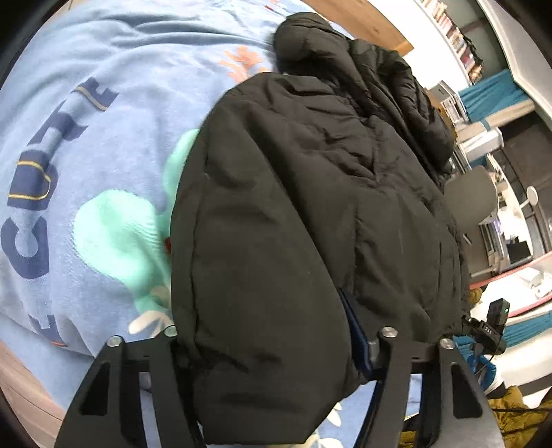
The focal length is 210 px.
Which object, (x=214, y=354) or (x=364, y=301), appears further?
(x=364, y=301)

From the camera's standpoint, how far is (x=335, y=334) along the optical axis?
0.253 feet

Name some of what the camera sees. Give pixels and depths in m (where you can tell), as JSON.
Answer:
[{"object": "wooden headboard", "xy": [362, 20]}, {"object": "black puffer jacket", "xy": [310, 192], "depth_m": 0.119}, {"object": "light blue printed bedspread", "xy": [103, 103]}]

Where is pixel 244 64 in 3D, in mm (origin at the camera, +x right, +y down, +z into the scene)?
(-43, -214, 204)

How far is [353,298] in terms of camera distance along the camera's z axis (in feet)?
0.328

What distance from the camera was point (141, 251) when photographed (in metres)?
0.101

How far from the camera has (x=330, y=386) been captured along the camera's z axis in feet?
0.211

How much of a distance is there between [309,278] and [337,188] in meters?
0.068

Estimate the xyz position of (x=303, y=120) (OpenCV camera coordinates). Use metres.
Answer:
(0.021, -0.092, 0.156)

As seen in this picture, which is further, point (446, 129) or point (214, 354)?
point (446, 129)

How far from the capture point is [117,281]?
0.293 ft

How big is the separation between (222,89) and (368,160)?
0.159 meters

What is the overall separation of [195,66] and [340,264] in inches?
9.76

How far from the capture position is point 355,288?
0.122 meters

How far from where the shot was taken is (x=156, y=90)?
0.139 meters

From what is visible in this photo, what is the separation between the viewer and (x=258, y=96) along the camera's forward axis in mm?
152

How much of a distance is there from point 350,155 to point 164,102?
0.549ft

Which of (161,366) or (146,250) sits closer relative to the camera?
(161,366)
